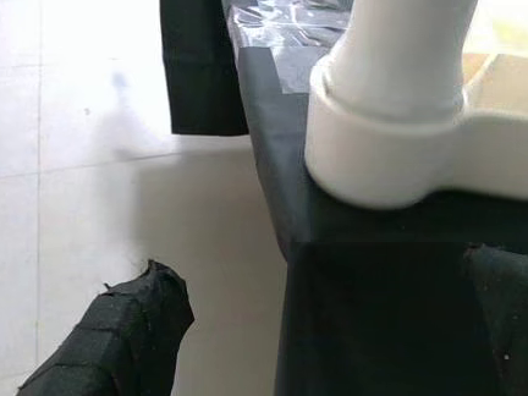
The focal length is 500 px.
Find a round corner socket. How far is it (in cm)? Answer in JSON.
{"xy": [372, 161], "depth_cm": 16.8}
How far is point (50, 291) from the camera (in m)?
0.877
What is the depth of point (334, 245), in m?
0.166
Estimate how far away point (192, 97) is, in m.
0.941
